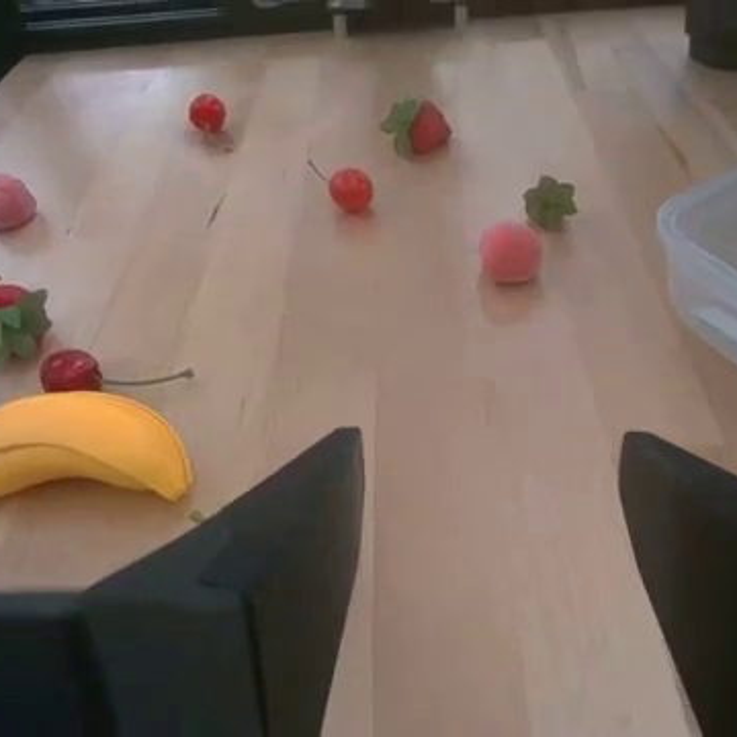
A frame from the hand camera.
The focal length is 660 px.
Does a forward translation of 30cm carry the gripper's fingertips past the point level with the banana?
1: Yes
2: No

1

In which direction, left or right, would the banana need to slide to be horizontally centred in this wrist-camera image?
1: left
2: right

2

